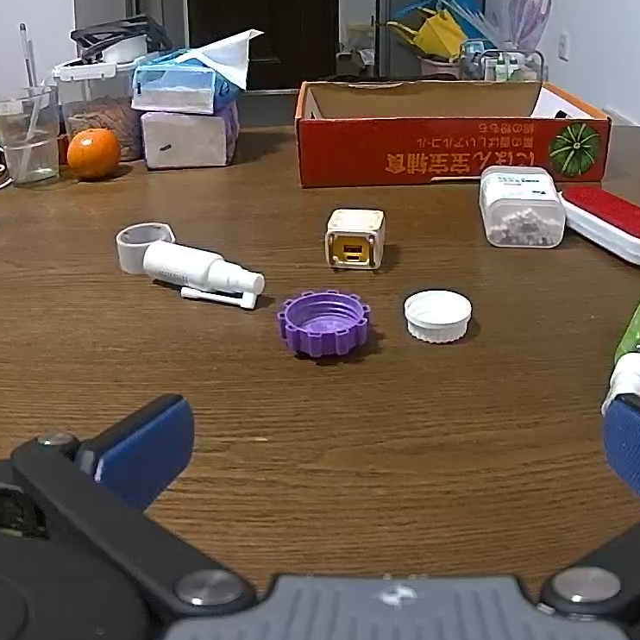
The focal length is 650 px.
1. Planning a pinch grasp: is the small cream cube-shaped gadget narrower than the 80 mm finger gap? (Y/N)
Y.
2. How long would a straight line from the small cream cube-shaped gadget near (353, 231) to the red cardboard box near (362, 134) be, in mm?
189 mm.
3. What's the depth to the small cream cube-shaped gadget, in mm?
474 mm.
